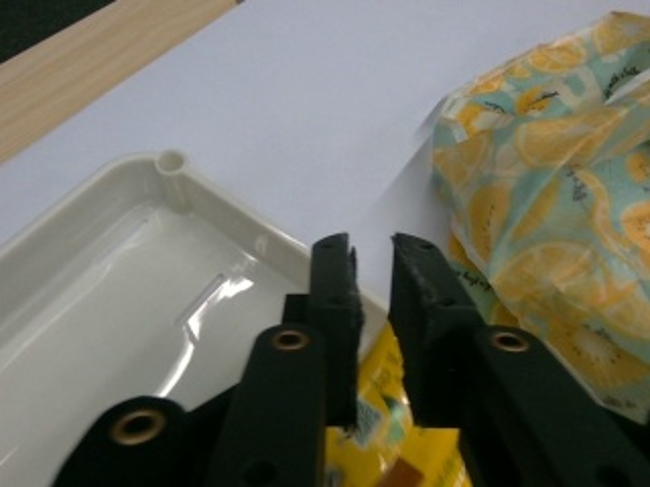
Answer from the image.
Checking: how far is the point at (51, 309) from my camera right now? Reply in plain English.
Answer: The depth of the point at (51, 309) is 223 millimeters.
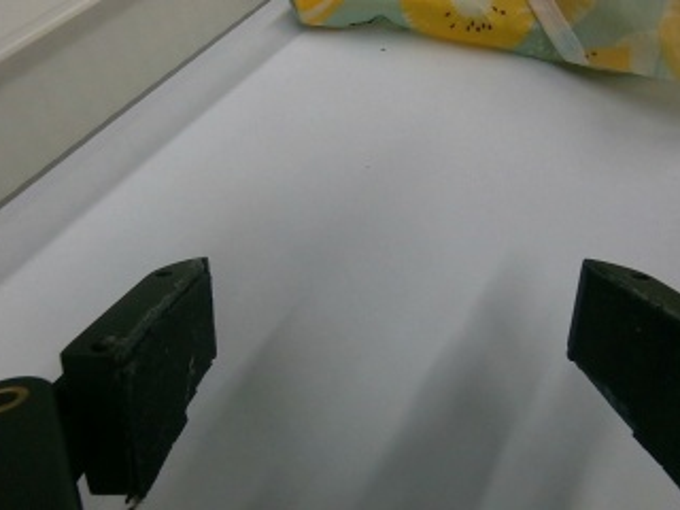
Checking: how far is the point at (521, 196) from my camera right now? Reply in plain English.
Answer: The depth of the point at (521, 196) is 145 millimeters.
